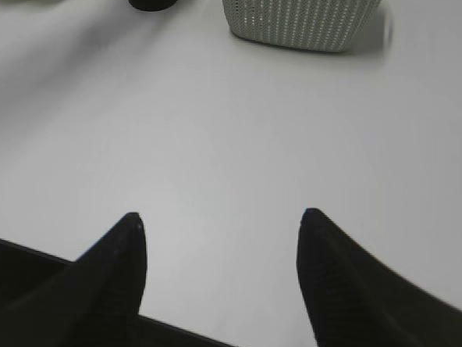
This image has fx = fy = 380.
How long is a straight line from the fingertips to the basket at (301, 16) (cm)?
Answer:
Something like 40.8 cm.
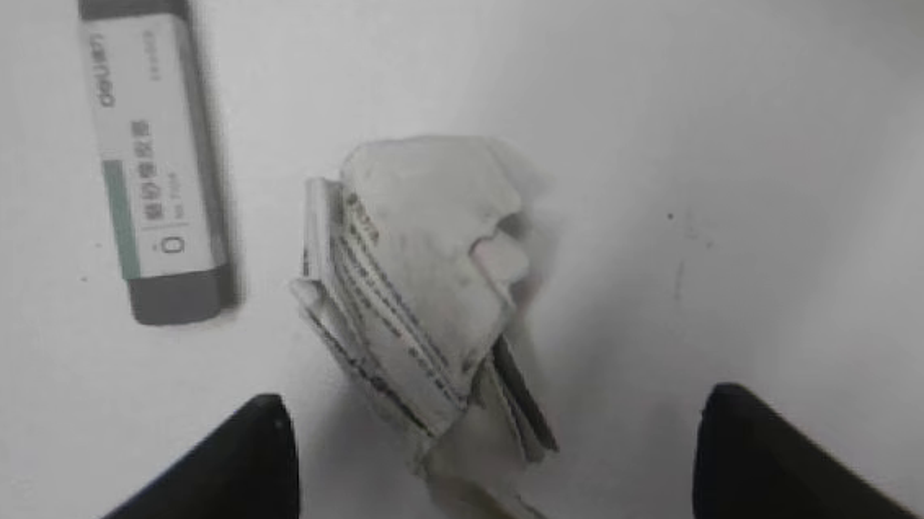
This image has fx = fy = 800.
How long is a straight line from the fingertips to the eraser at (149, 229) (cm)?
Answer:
Something like 7.1 cm.
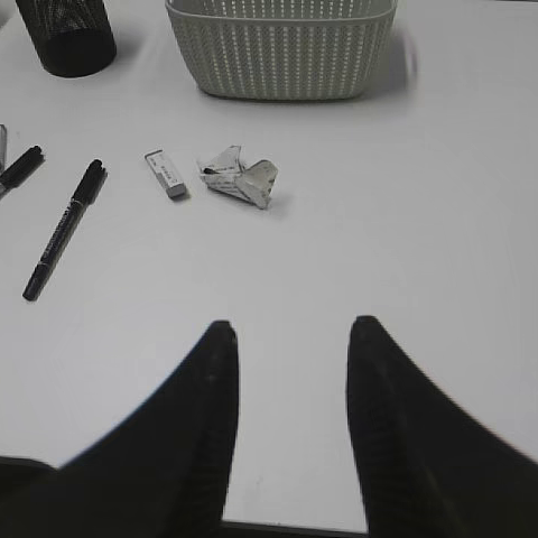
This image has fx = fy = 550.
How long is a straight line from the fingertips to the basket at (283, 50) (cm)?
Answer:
Something like 41.0 cm.
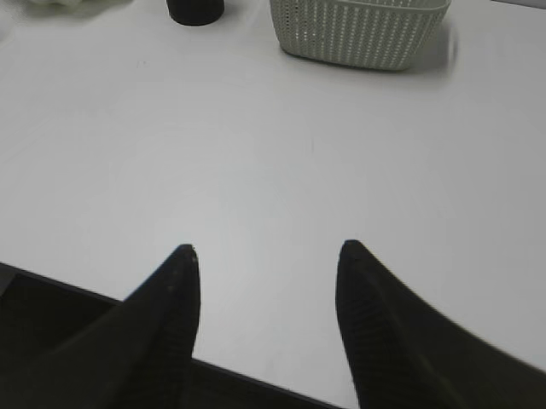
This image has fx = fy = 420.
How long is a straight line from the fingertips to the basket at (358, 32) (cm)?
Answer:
Something like 41.0 cm.
